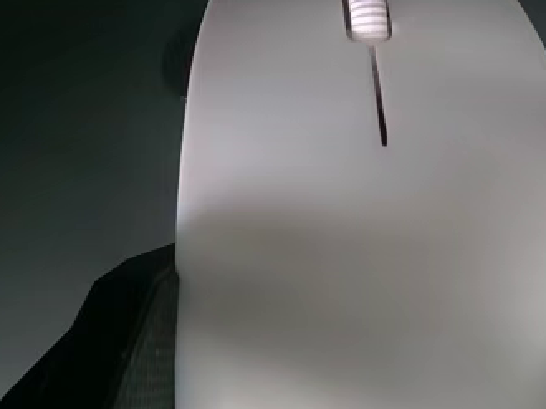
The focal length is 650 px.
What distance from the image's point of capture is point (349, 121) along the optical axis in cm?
9.1

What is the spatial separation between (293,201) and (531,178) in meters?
0.032

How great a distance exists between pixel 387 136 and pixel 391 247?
0.056 feet

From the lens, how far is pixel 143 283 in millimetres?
80

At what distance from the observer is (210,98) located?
0.318 ft

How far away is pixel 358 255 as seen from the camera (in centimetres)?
8.0

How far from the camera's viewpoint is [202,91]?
0.322 ft

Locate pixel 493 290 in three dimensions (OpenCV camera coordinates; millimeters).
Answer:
(27, 11, 77)

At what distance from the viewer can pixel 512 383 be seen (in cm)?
7.5

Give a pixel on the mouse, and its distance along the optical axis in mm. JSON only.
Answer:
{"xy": [383, 283], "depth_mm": 79}

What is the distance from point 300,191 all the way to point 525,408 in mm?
39

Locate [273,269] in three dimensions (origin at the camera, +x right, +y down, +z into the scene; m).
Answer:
(0.000, 0.008, 0.081)

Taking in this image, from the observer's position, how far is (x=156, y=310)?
77mm

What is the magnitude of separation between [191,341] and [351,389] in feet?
0.067

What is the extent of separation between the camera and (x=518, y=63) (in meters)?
0.097
